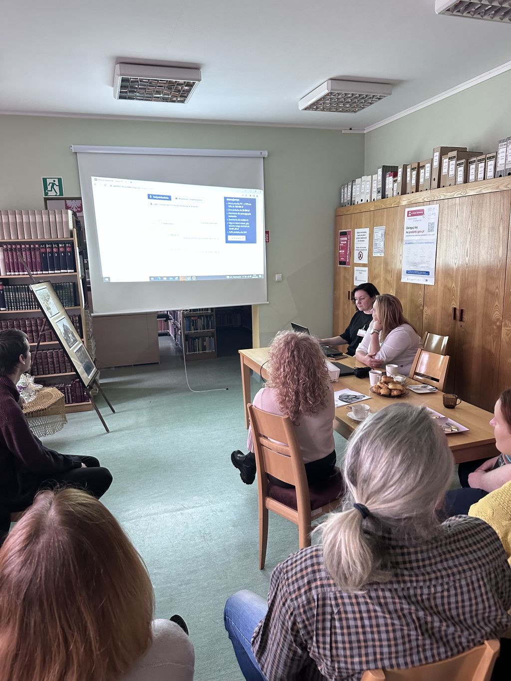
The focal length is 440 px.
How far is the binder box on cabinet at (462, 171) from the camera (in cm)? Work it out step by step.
Opposite edges: (462, 159), (460, 184)
True span ≈ 19.5 cm
Span in pixels = sqrt((462 - 460)^2 + (184 - 159)^2) = 25 px
Distance from the camera = focal length * true span / span in pixels = 440 * 19.5 / 25 = 343.2 cm
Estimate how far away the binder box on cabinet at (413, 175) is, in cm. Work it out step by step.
Opposite edges: (413, 162), (412, 193)
True span ≈ 27.8 cm
Span in pixels = sqrt((413 - 412)^2 + (193 - 162)^2) = 31 px
Distance from the camera = focal length * true span / span in pixels = 440 * 27.8 / 31 = 394.6 cm
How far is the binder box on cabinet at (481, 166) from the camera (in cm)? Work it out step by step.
Opposite edges: (481, 155), (480, 180)
True span ≈ 19.0 cm
Span in pixels = sqrt((481 - 480)^2 + (180 - 155)^2) = 25 px
Distance from the camera = focal length * true span / span in pixels = 440 * 19.0 / 25 = 334.4 cm
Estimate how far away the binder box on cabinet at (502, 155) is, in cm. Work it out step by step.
Opposite edges: (502, 139), (501, 177)
True span ≈ 26.5 cm
Span in pixels = sqrt((502 - 501)^2 + (177 - 139)^2) = 38 px
Distance from the camera = focal length * true span / span in pixels = 440 * 26.5 / 38 = 306.8 cm
